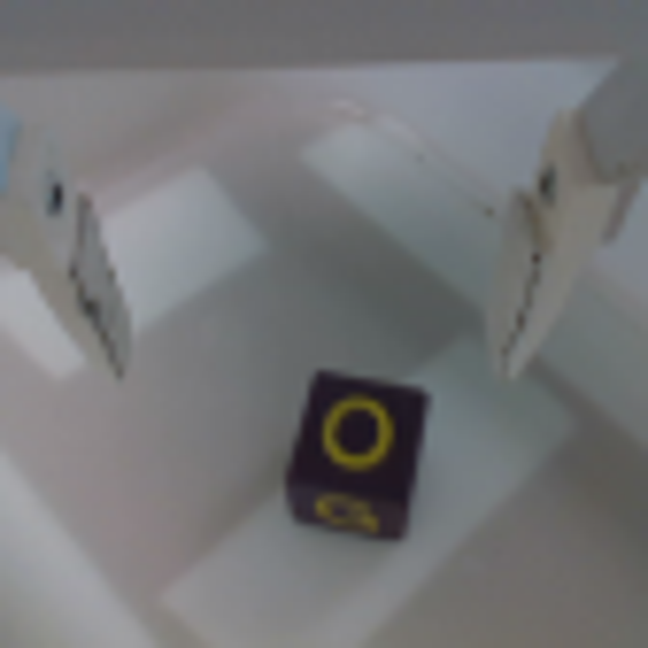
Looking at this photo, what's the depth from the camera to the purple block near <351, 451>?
0.217 metres
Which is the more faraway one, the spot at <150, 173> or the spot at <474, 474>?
The spot at <150, 173>
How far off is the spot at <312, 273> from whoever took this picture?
0.293 metres
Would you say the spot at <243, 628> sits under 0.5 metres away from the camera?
Yep
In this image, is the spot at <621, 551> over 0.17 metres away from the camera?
Yep
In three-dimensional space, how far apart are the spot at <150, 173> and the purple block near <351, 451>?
0.155 metres
